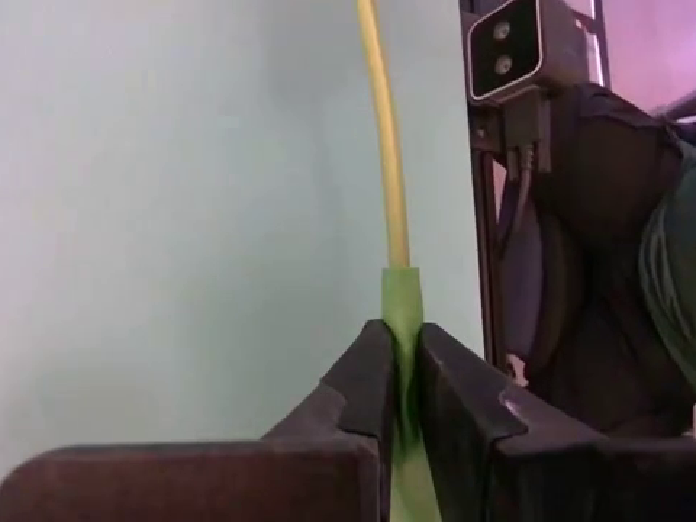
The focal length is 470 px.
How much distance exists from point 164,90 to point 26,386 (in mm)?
106

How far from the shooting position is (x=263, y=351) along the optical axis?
16.9 cm

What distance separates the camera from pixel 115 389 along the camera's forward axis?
0.475ft

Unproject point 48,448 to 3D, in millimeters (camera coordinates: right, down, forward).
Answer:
(-87, 54, 137)

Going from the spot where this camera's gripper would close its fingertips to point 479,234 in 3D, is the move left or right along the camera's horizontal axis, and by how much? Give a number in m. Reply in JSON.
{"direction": "right", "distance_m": 0.052}

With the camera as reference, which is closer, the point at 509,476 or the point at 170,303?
the point at 509,476

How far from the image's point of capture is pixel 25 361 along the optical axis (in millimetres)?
135

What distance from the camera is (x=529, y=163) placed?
0.765 feet

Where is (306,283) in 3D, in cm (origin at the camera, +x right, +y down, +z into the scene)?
(-1.6, 0.9, 18.1)

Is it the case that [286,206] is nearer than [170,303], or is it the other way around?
[170,303]

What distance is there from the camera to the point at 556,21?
21.9 centimetres

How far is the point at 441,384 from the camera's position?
7.7 centimetres

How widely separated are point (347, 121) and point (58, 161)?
110 mm

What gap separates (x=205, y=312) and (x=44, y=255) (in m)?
0.050

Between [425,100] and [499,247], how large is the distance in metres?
0.081

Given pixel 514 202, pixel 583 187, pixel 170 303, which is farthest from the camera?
pixel 583 187

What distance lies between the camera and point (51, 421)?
0.446 ft

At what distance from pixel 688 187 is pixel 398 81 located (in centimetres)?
59.4

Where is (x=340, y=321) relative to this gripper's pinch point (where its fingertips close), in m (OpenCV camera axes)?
(-0.016, 0.004, 0.077)

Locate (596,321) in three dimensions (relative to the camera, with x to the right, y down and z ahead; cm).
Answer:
(35.6, 8.6, 65.9)

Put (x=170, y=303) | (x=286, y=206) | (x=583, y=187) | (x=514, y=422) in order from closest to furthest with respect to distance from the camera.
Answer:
(x=514, y=422) → (x=170, y=303) → (x=286, y=206) → (x=583, y=187)

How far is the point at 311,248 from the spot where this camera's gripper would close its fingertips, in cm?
8.5

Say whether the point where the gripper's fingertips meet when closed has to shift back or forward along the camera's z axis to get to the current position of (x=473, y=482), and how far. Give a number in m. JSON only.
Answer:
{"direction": "back", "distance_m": 0.046}

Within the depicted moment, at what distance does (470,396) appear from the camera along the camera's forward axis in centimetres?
6.9

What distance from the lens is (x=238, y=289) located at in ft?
0.553

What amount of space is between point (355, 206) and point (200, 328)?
8.0 cm

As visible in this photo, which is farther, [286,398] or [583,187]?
[583,187]
